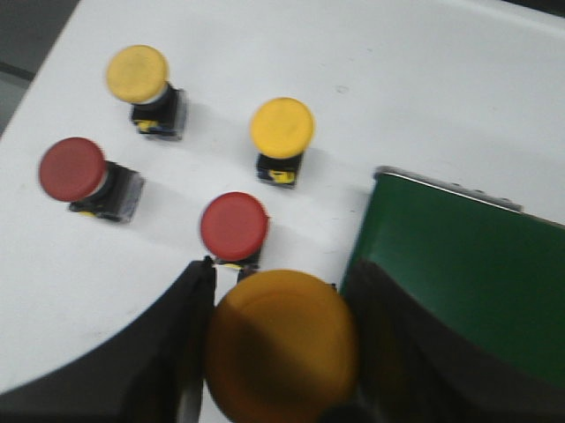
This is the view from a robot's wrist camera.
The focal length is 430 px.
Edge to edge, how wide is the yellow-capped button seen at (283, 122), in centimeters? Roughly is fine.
~4 centimeters

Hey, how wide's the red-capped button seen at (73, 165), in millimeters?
~37 millimeters

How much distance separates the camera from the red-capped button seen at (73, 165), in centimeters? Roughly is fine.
~25 centimeters

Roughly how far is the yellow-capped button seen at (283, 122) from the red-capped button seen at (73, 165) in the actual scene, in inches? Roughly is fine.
~5 inches

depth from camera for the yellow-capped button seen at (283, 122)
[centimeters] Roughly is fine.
~25 centimeters

